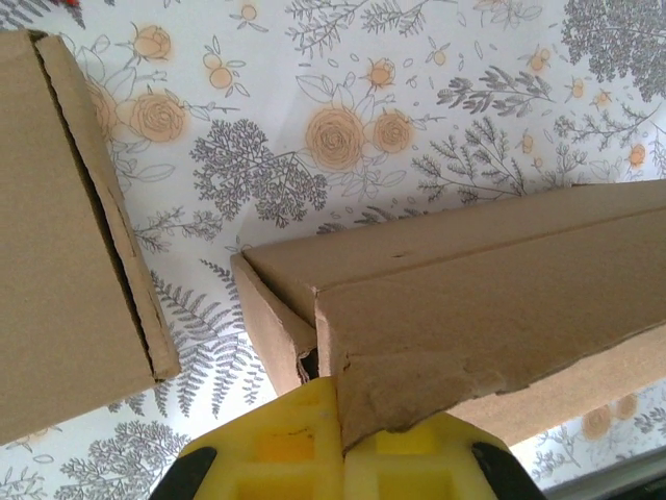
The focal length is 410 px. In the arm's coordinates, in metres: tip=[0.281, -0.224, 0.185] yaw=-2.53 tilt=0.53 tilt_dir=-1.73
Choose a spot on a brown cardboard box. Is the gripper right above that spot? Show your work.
Brown cardboard box: at (86, 341)
Spot straight below the gripper: (251, 302)
Gap right in the picture ≈ -0.074 m
Gap up in the picture ≈ -0.010 m
Picture right, in the arm's axes = (cos(yaw), sin(yaw)) = (cos(-2.53), sin(-2.53)) = (-0.819, -0.574)
Picture up, in the arm's axes = (-sin(yaw), cos(yaw)) = (0.574, -0.819)
Move = gap right × picture right + gap up × picture up = -0.074 × (-0.819, -0.574) + (-0.010) × (0.574, -0.819) = (0.055, 0.051) m
Goal = tip + move = (0.281, -0.224) + (0.055, 0.051) = (0.336, -0.173) m
Length of the move = √(0.055² + 0.051²) = 0.075 m
Lined up (within 0.02 m)? 0.075 ≥ 0.02, so no
